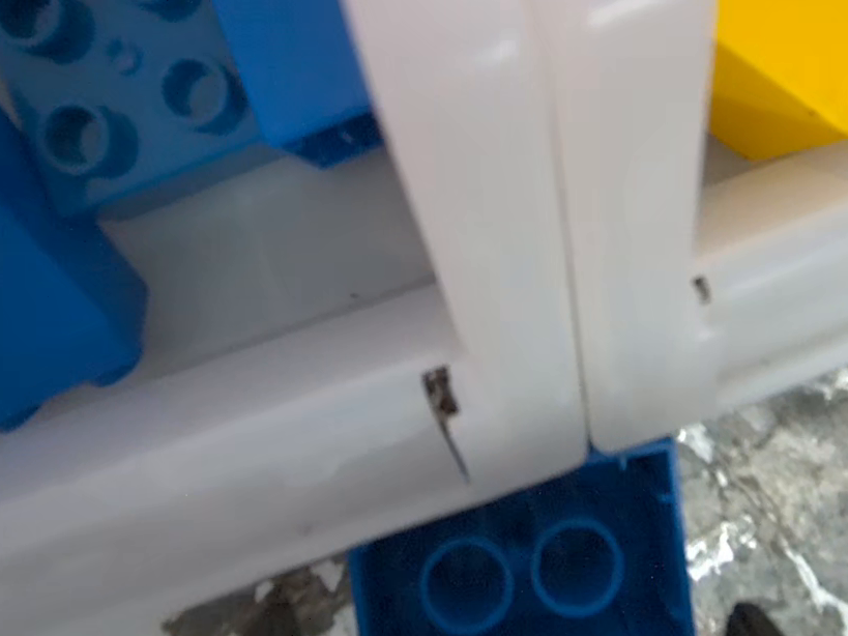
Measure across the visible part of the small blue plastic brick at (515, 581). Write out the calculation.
Real size ≈ 4.7 cm
Edge pixels: (357, 610), (684, 552)
Size in pixels = √((684 - 357)² + (610 - 552)²) = 332 px
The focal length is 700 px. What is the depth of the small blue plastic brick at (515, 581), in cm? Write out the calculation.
Distance from the camera = focal length × real size / size in pixels = 700 × 4.7 / 332 = 9.9 cm
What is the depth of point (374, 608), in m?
0.099
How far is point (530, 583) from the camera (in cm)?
10.2
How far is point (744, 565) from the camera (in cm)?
12.4
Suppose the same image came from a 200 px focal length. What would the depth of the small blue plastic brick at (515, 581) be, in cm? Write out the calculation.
Distance from the camera = focal length × real size / size in pixels = 200 × 4.7 / 332 = 2.8 cm
